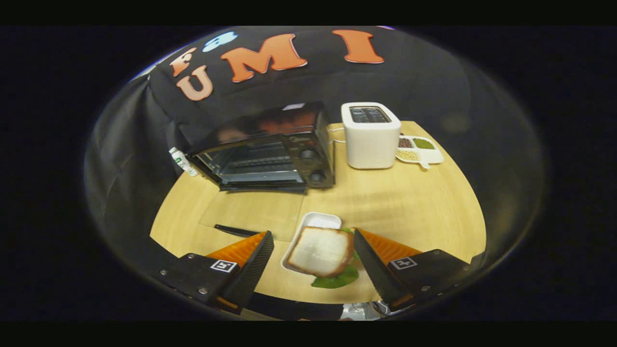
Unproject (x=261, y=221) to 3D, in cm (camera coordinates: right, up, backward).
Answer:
(-4.7, -8.7, -32.7)

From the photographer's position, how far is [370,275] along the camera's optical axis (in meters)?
0.067

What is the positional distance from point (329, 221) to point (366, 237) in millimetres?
157

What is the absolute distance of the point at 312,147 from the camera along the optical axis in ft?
0.695

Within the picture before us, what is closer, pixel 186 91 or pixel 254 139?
pixel 254 139

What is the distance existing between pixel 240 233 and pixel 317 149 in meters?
0.258

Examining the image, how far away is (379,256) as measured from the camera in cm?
6.9

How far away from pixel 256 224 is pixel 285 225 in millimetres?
75

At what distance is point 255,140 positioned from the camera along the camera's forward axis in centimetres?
22.6

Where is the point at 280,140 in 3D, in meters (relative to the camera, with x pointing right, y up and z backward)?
(0.000, 0.071, -0.215)

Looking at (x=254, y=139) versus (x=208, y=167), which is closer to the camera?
(x=254, y=139)

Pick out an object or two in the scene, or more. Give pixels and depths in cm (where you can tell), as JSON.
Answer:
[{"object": "table", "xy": [414, 202]}, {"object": "divided dish", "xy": [420, 150]}, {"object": "tray", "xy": [323, 221], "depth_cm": 26.5}, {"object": "sandwich", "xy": [321, 251]}, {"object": "toaster oven", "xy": [269, 147]}]

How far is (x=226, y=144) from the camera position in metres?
0.253

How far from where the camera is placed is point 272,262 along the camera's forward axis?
0.246m

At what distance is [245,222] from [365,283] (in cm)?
31.9

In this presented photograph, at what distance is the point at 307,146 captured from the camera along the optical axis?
21.3 cm

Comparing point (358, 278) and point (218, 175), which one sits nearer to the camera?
point (358, 278)

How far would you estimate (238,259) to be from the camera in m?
0.089
